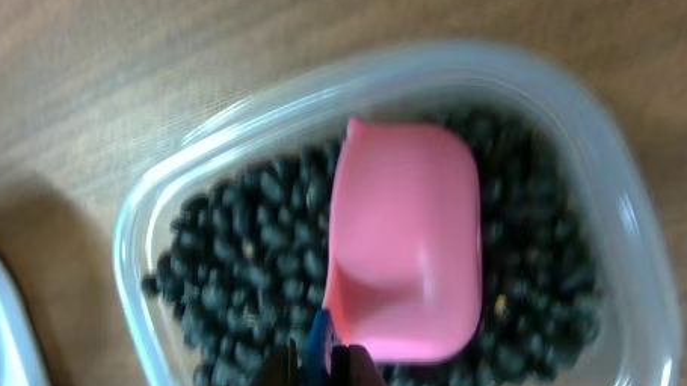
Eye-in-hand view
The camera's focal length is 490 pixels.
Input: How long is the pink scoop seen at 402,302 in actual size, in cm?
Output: 6.5 centimeters
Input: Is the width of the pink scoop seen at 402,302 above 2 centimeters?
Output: yes
